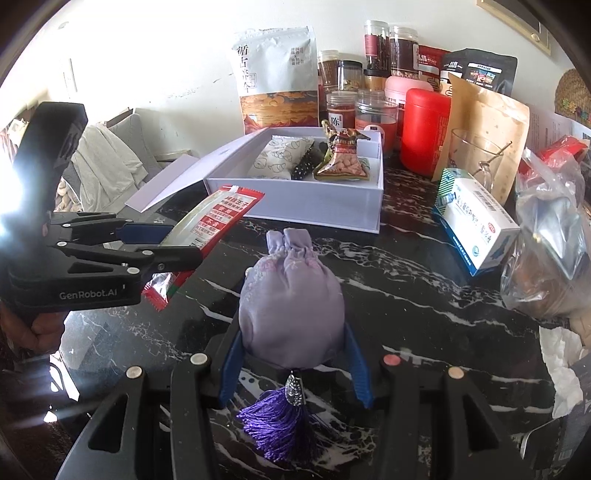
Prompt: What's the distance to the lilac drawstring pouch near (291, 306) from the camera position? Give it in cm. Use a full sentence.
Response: The distance between the lens and the lilac drawstring pouch near (291, 306) is 9.9 centimeters.

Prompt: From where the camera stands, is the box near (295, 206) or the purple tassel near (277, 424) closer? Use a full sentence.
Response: Of the box near (295, 206) and the purple tassel near (277, 424), nearest the camera position is the purple tassel.

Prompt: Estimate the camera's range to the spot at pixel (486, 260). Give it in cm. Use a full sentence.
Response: From where the picture was taken, the spot at pixel (486, 260) is about 17.8 centimeters away.

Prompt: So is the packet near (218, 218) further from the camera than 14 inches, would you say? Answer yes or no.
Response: No

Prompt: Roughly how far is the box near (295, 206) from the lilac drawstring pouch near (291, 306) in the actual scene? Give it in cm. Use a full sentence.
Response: The real-world distance between the box near (295, 206) and the lilac drawstring pouch near (291, 306) is approximately 18.8 centimeters.

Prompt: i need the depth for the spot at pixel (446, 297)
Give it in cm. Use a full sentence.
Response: In camera coordinates, the spot at pixel (446, 297) has a depth of 19.0 centimeters.

